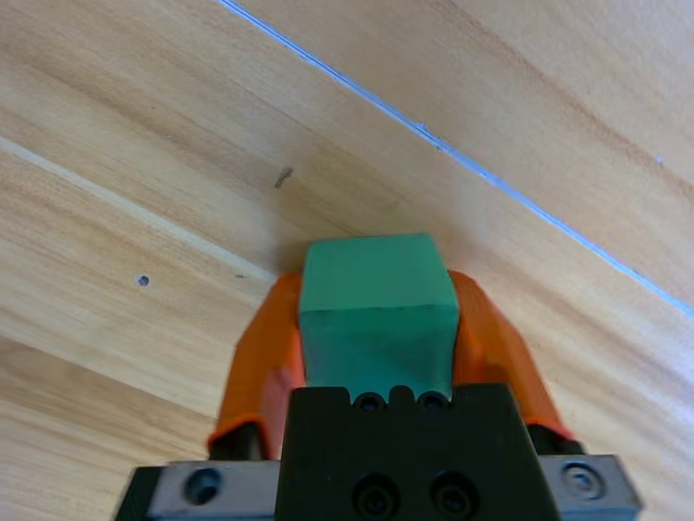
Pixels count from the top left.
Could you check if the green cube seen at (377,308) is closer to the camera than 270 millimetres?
yes
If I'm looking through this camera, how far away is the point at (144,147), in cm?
12.5 centimetres
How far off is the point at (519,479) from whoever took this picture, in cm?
6.4 centimetres
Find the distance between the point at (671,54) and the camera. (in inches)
4.4 inches
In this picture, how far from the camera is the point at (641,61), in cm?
11.4 centimetres
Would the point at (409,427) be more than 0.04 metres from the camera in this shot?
yes
